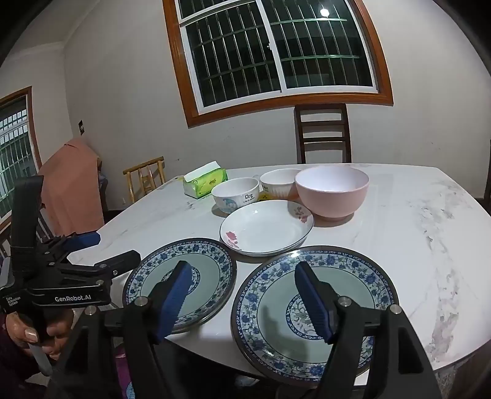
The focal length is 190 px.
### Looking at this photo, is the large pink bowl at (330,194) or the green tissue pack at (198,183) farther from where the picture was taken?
The green tissue pack

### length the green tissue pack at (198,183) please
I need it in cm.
15.9 cm

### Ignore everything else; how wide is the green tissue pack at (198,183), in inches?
3.7 in

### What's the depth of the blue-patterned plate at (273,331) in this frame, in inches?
7.0 in

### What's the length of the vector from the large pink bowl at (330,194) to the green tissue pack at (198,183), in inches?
16.4 in

